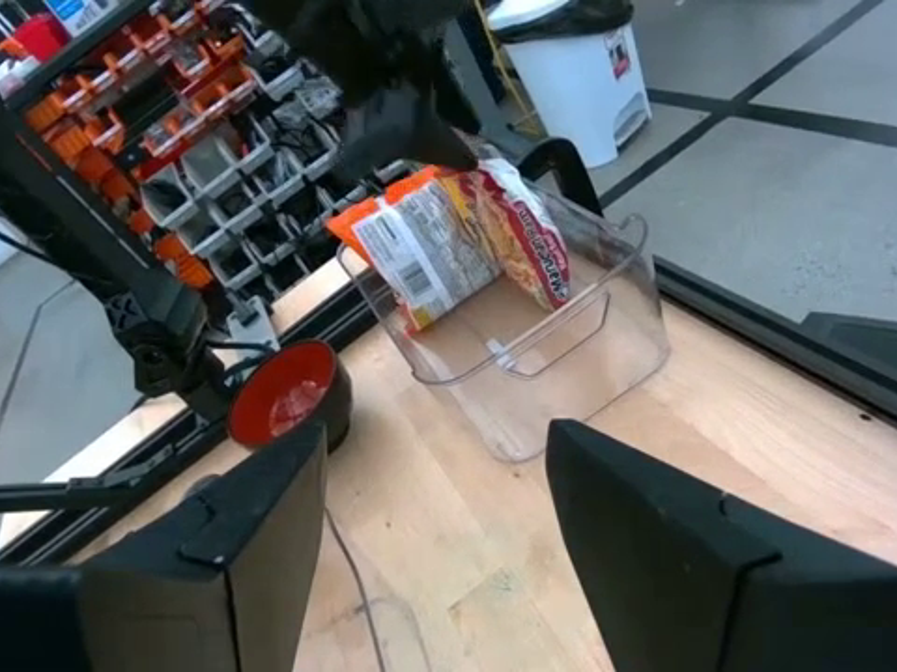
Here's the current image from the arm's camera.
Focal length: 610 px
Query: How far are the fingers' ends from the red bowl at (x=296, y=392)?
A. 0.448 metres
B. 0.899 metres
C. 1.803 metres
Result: A
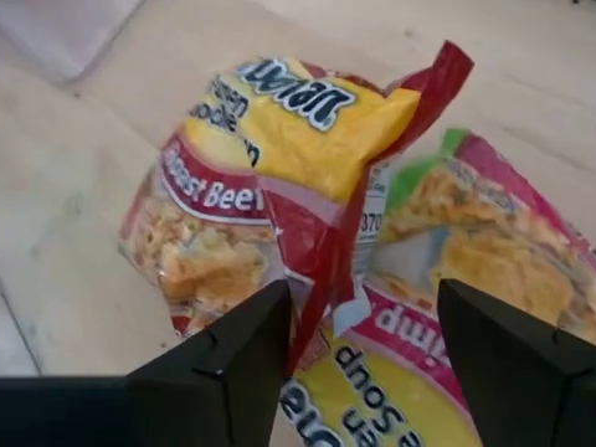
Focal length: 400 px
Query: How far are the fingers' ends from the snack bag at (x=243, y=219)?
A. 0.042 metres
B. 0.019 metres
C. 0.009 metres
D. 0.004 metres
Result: A
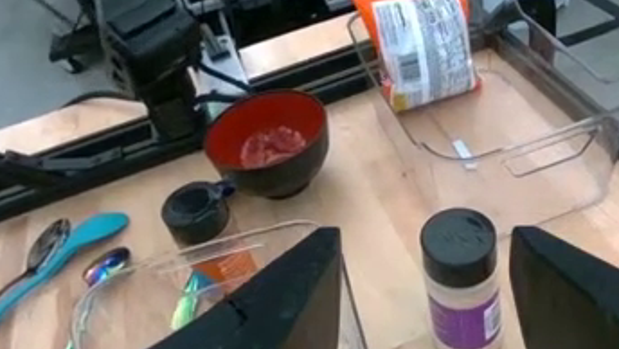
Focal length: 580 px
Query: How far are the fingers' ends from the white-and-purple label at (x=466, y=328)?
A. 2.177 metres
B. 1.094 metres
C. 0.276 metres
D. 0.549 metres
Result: C
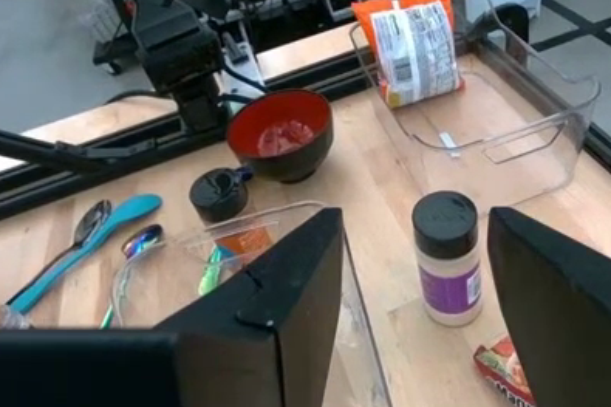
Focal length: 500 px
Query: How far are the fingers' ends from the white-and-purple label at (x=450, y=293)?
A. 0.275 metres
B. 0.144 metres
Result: A
